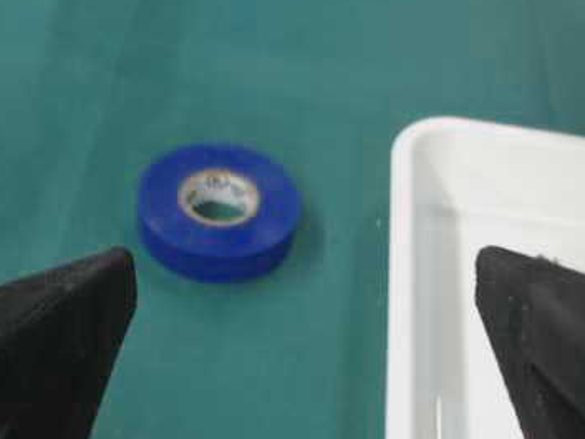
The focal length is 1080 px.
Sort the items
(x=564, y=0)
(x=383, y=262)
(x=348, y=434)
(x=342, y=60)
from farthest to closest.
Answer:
1. (x=564, y=0)
2. (x=342, y=60)
3. (x=383, y=262)
4. (x=348, y=434)

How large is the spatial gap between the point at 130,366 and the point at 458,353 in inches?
5.48

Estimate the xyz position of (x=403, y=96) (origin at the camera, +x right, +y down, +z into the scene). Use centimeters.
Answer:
(6.0, -6.6, 58.1)

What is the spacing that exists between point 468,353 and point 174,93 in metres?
0.21

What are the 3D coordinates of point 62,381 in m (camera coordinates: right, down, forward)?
(-0.028, 0.020, 0.131)

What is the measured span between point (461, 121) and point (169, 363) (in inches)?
7.07

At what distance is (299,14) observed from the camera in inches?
24.50

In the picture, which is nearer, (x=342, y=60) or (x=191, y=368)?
(x=191, y=368)

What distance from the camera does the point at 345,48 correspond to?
0.60m

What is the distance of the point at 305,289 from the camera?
0.47 meters

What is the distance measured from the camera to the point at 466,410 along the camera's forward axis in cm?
44.0

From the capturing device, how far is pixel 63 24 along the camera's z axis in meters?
0.58

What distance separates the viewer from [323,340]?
455 mm

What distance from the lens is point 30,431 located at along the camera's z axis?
0.424 ft

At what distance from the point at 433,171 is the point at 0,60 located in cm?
22.9

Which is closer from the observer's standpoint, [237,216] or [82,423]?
[82,423]

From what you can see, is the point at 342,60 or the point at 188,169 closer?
the point at 188,169

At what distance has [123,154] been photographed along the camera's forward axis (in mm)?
519

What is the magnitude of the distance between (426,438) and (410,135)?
144 millimetres

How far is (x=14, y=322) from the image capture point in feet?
0.38

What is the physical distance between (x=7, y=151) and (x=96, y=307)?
1.284 ft

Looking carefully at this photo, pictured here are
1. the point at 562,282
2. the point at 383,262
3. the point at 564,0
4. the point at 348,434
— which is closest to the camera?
the point at 562,282

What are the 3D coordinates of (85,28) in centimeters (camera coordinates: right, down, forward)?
(-11.1, -10.3, 58.4)
